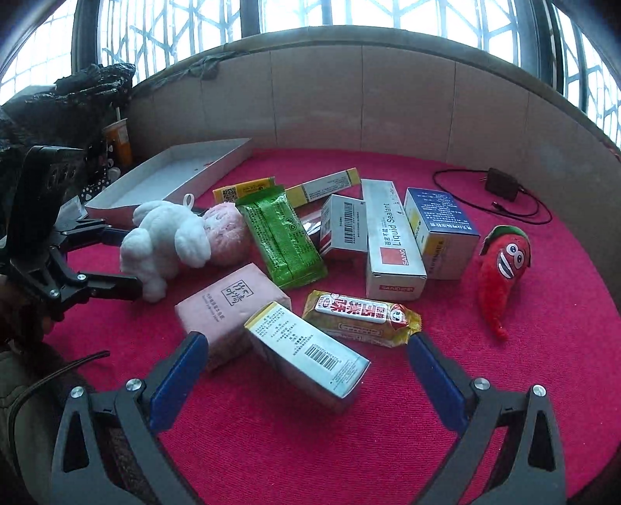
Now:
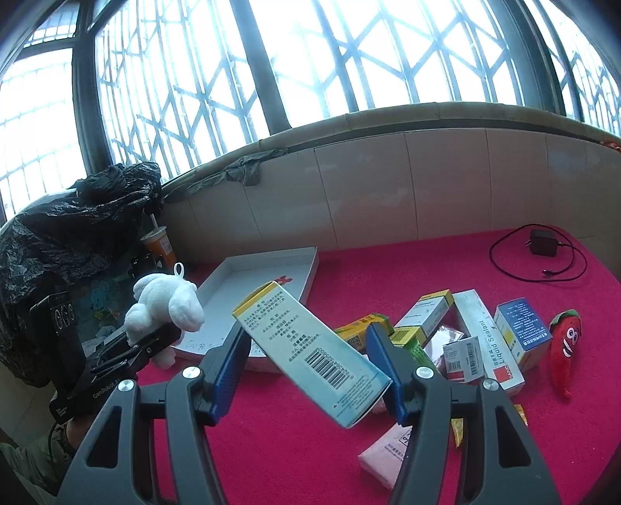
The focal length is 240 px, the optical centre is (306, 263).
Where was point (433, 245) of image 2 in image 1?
[373, 157]
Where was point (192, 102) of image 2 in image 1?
[182, 15]
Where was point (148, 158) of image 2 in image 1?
[130, 63]
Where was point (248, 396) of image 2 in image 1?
hidden
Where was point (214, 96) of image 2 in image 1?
[203, 10]
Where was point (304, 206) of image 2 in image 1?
[250, 102]
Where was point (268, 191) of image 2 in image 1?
[221, 87]
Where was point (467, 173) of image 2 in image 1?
[426, 97]
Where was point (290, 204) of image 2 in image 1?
[238, 100]
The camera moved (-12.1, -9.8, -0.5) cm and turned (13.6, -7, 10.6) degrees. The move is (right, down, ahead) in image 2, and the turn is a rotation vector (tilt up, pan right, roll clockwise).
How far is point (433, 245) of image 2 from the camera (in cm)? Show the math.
Match in image 1: (373, 157)
Lens distortion: too large to triangulate
Depth by eye ≈ 48.3 cm
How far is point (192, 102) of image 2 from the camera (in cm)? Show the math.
Match in image 1: (182, 15)
Lens distortion: too large to triangulate
Depth by eye ≈ 67.9 cm
